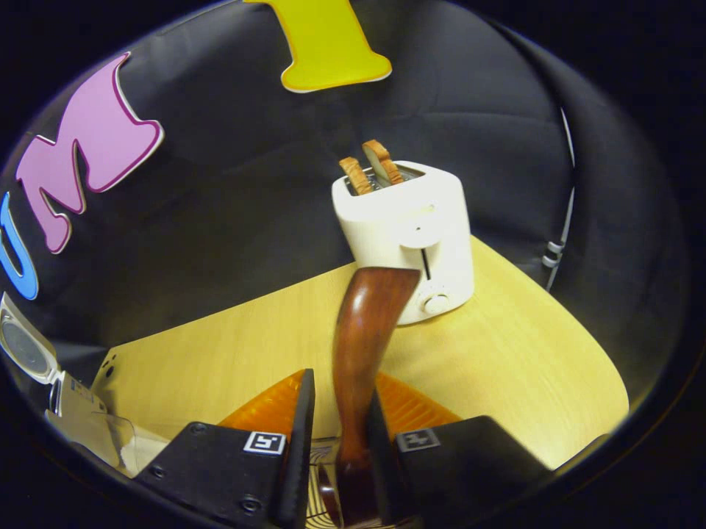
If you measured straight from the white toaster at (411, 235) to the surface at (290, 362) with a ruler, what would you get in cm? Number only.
22.4
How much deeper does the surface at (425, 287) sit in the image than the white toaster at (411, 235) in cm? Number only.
3.3
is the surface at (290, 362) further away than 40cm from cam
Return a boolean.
false
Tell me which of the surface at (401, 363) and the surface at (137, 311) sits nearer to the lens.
surface at (401, 363)
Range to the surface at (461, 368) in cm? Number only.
19.4
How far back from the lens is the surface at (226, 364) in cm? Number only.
28.7
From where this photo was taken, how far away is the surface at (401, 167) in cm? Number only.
27.2
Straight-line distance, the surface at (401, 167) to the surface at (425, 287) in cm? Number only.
17.4
